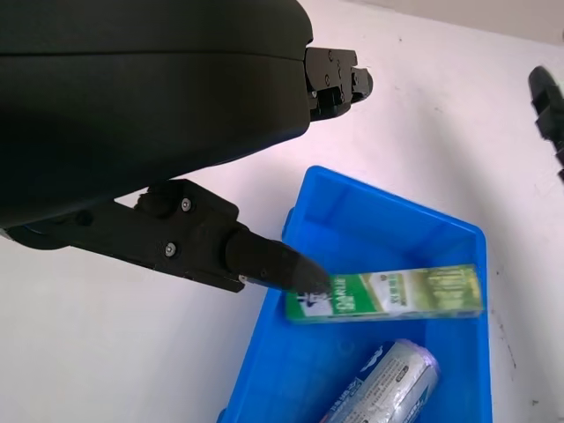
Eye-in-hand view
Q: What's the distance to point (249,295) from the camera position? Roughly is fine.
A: 11 inches.
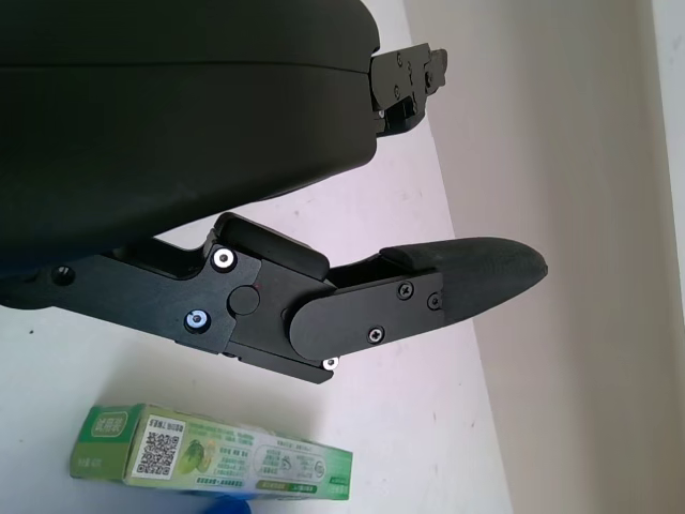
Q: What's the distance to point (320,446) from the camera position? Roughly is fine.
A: 8 inches.
